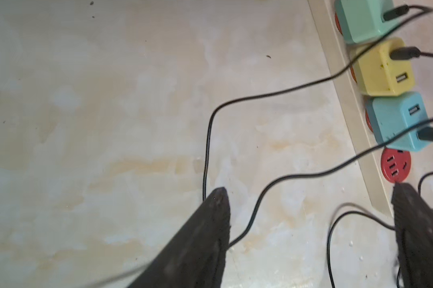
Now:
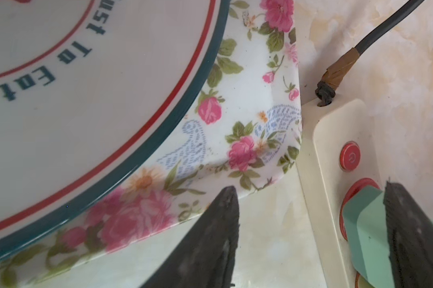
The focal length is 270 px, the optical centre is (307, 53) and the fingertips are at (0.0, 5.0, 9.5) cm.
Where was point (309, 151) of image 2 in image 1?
out of view
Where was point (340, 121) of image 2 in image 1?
out of view
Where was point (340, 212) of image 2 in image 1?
[335, 13]
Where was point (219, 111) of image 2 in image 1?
out of view
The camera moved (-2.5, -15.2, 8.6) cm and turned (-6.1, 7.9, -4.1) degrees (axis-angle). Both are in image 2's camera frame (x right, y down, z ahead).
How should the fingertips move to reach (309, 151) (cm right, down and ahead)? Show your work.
Match in image 1: out of view, so can't triangulate
Estimated depth ~ 15.9 cm
Right of the camera ~ 0.1 cm
Down from the camera ~ 5.5 cm
From the fingertips = (right, down, depth) - fingertips = (0.1, 5.5, 15.9) - (0.0, 5.0, 9.5) = (0.1, 0.5, 6.4) cm
Between the fingers? no
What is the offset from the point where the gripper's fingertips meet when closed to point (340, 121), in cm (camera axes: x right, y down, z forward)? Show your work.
Match in image 1: out of view, so can't triangulate
Estimated depth ~ 16.5 cm
Right of the camera ~ 2.0 cm
Down from the camera ~ 3.9 cm
From the fingertips = (right, down, depth) - fingertips = (2.0, 3.9, 16.5) - (0.0, 5.0, 9.5) = (2.0, -1.1, 7.0) cm
Between the fingers? no
